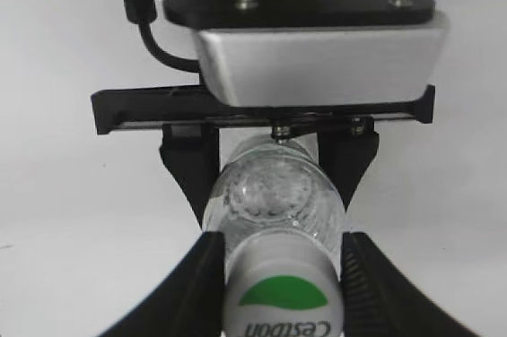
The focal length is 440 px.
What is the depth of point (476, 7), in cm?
27.8
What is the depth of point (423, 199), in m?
0.285
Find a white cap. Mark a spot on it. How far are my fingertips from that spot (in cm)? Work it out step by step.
Where the fingertips would meet: pixel (285, 266), depth ≈ 12.1 cm
White cap: pixel (284, 321), depth ≈ 10.2 cm
Ahead = object depth - fingertip depth = 10.2 - 12.1 = -1.9 cm
Right of the fingertips ≈ 0.0 cm
Down from the fingertips ≈ 0.9 cm
Distance = √(ahead² + right² + down²) = √((-1.9)² + 0.0² + 0.9²) = 2.1 cm
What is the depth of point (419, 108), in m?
0.218
